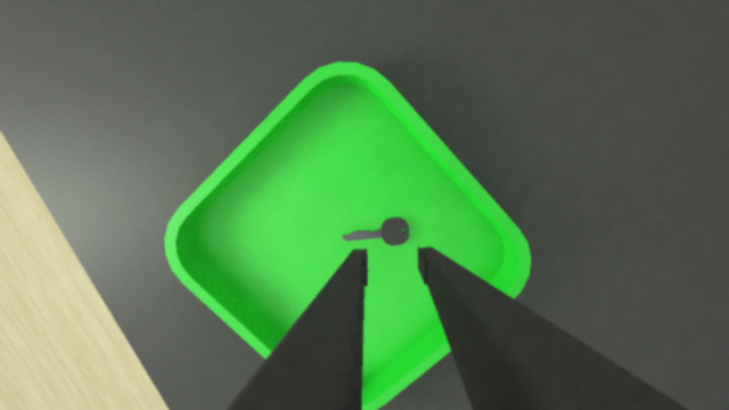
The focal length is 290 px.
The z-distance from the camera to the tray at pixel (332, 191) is 22.6 centimeters.
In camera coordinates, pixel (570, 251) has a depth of 23.5 centimeters.
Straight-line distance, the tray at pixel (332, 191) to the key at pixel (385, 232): 5.2 centimeters.
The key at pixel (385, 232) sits 22.7 centimeters from the camera.
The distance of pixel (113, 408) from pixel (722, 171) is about 180.6 centimeters.
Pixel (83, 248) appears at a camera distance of 23.8 centimeters.
